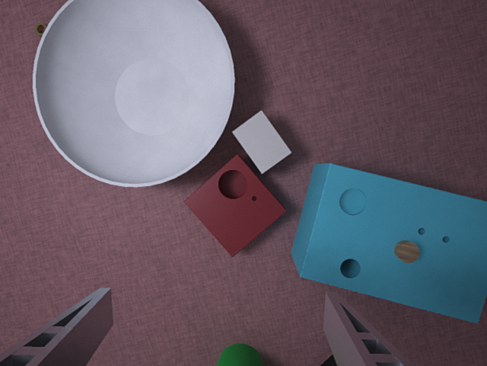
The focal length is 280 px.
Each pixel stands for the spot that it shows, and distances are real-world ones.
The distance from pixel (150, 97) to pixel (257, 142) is 13 centimeters.
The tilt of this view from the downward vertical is 5°.
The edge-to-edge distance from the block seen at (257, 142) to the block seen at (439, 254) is 3 centimeters.
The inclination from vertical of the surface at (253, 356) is 7°.
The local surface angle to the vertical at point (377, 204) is 90°.
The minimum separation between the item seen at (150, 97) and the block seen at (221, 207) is 2 centimeters.
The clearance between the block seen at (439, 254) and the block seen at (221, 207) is 2 centimeters.
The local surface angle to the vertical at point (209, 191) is 90°.
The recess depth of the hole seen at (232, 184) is 2 centimeters.
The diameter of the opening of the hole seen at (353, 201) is 2 centimeters.
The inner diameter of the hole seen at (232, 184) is 3 centimeters.
